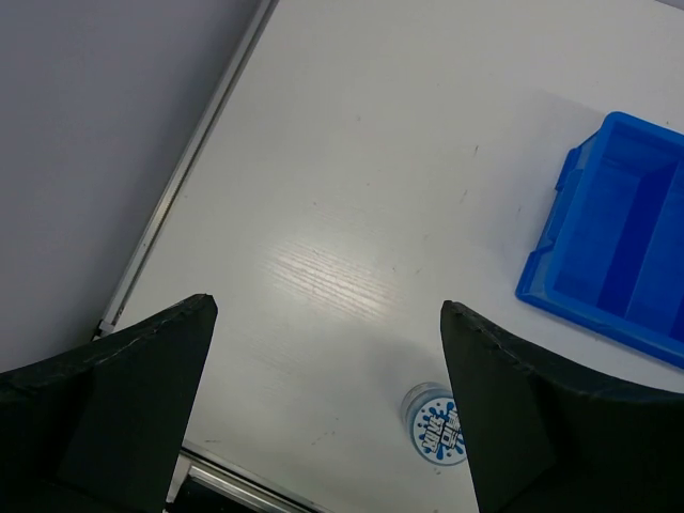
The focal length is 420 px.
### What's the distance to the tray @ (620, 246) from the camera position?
45.7 centimeters

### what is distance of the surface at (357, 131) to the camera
49.6 centimeters

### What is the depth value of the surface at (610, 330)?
42.6 centimeters

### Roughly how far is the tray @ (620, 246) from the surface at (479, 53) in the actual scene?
27.8 centimeters

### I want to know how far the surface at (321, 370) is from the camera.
45.9 centimeters

